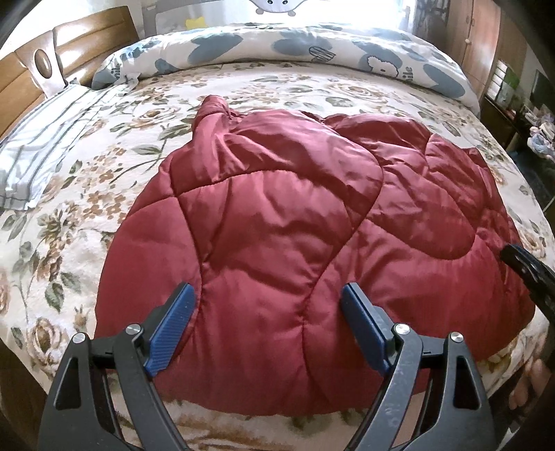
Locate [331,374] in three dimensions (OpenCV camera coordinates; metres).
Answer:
(0.035, 0.079, 0.091)

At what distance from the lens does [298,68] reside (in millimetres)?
603

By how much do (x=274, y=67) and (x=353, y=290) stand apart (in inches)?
31.07

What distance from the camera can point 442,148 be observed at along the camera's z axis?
179 millimetres

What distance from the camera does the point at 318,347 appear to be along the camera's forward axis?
0.322 ft

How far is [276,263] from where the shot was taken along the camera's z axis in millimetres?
117

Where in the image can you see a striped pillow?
(38, 139)

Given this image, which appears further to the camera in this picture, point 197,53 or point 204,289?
point 197,53

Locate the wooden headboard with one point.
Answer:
(52, 69)

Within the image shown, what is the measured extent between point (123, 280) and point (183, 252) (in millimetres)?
47

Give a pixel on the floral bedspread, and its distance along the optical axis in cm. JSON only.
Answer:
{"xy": [87, 194], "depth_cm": 29.5}

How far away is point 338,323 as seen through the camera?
10.1 centimetres

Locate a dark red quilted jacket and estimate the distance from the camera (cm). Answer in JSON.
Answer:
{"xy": [278, 222], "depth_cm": 12.9}

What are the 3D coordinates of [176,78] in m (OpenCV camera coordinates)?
(-0.337, -0.557, 0.605)

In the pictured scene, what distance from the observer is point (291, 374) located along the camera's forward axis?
93mm

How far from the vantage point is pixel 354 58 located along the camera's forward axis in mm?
588

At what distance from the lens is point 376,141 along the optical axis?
18.9cm

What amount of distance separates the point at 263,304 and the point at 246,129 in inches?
6.48

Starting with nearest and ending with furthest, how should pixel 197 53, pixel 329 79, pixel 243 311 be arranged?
pixel 243 311 → pixel 329 79 → pixel 197 53

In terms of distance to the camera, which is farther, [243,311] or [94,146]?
[94,146]

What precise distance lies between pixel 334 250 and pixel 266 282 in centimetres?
4.5
